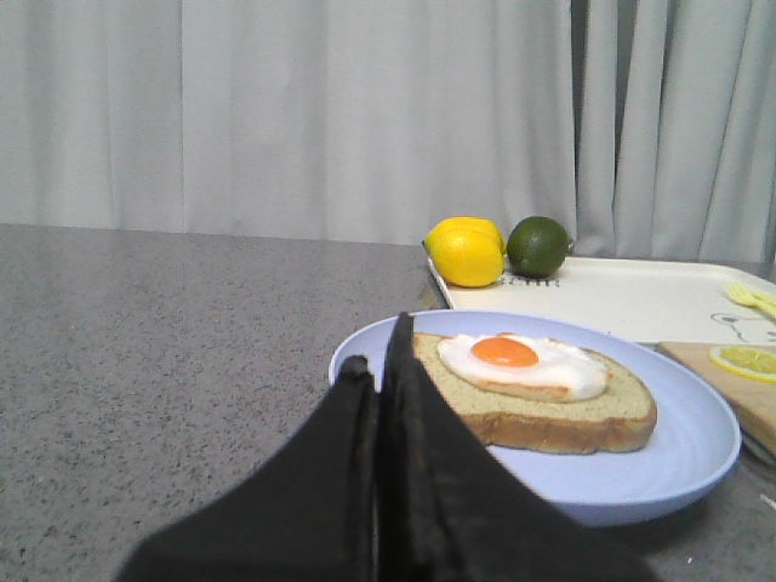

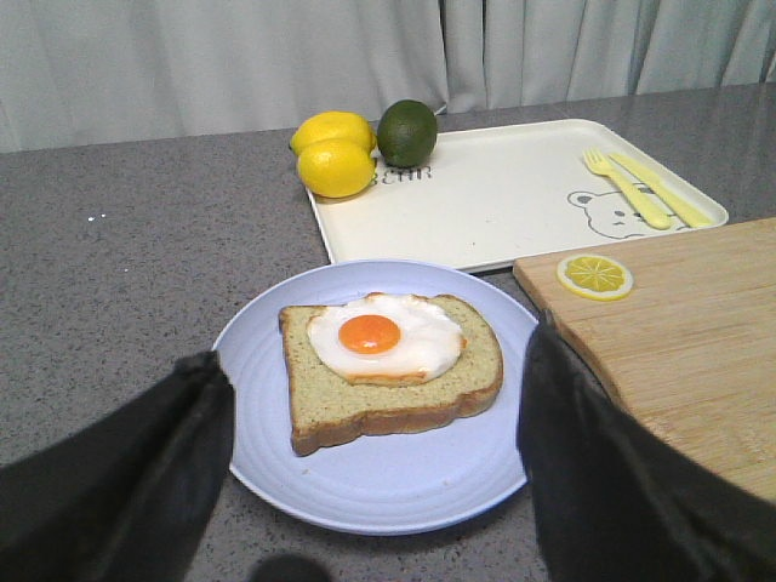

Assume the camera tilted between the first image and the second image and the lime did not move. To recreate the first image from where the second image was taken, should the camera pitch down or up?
Up
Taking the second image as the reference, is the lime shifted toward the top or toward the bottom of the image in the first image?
Toward the bottom
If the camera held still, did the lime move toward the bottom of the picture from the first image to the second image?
No
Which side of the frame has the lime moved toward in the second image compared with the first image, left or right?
Left
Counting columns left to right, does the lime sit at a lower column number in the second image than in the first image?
Yes
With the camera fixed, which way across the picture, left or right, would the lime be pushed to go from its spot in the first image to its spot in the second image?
Left
